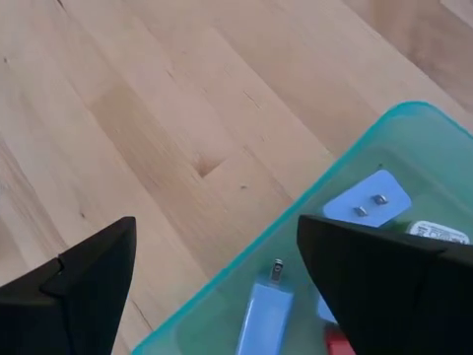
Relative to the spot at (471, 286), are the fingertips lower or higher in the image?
higher

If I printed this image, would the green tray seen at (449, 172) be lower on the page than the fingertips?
nope

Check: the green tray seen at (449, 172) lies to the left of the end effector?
nope

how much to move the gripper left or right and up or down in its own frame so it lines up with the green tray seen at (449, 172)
181 mm right, 24 mm down

